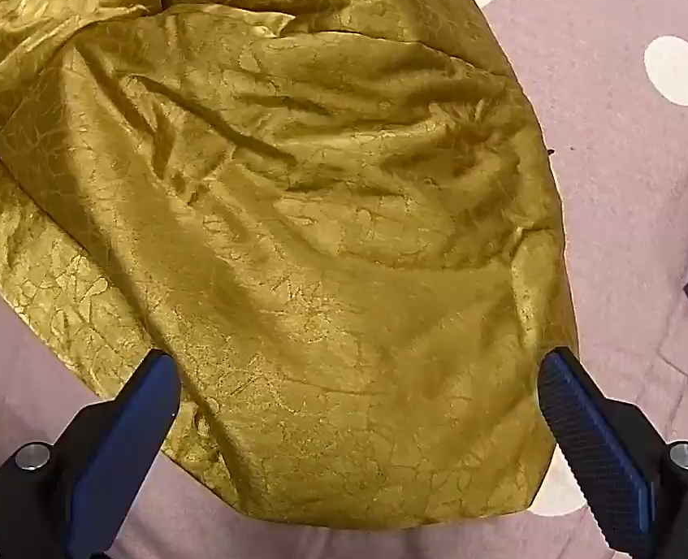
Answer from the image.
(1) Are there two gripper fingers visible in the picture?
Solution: Yes, there are two.
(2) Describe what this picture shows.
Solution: A shiny, wrinkled golden cloth lies on a pinkish surface with white spots, between two black and blue gripper fingers.
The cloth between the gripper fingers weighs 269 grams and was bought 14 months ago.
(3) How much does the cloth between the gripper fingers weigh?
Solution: 269 grams
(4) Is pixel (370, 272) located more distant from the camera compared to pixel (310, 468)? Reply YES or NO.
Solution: YES.
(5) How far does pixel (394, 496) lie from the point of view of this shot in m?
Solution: 0.262
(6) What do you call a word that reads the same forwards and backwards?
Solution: A palindrome
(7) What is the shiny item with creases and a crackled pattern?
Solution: It is a piece of gold-coloured fabric, possibly a garment or cover.
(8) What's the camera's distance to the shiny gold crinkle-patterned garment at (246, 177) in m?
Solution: 0.297
